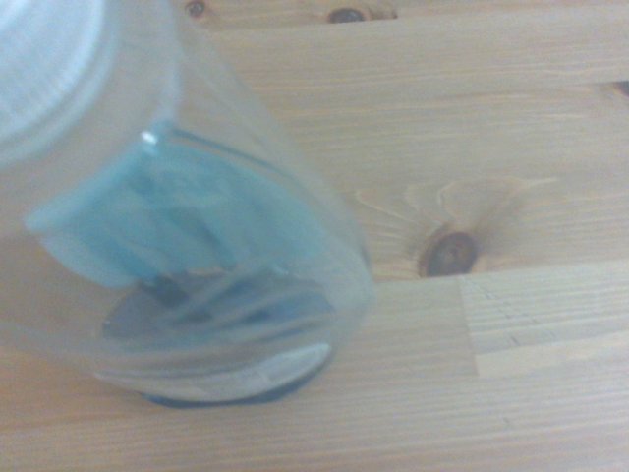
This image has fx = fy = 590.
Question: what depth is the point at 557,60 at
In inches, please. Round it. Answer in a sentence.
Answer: The camera is separated from the point at 557,60 by 13 in.

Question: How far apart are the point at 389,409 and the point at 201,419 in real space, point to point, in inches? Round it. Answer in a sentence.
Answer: The estimated distance from the point at 201,419 to the point at 389,409 is 3 in.

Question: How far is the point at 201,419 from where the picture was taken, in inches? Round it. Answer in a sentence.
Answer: The point at 201,419 appears at a camera distance of 10 in.

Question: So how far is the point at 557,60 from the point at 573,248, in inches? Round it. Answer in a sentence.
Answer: The 3D distance between the point at 557,60 and the point at 573,248 comes to 4 in.

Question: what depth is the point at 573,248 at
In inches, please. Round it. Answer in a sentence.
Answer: The estimated depth of the point at 573,248 from the camera is 11 in.

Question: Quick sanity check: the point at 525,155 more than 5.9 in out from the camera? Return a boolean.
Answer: True

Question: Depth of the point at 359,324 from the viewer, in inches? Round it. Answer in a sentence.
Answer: In this image, the depth of the point at 359,324 is roughly 11 in.

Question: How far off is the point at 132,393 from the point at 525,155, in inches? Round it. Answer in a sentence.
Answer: The direct distance between the point at 525,155 and the point at 132,393 works out to 9 in.

